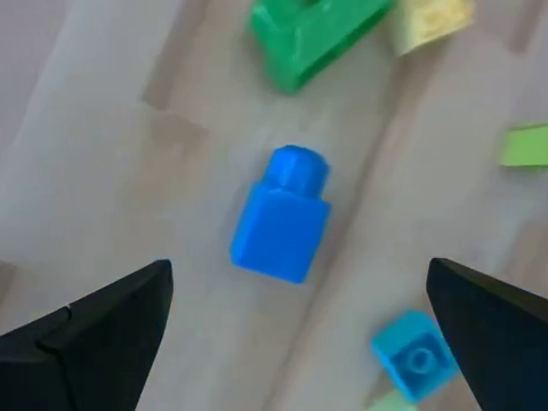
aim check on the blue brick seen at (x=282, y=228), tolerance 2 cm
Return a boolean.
True

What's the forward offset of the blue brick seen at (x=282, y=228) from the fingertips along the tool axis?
About 2.0 in

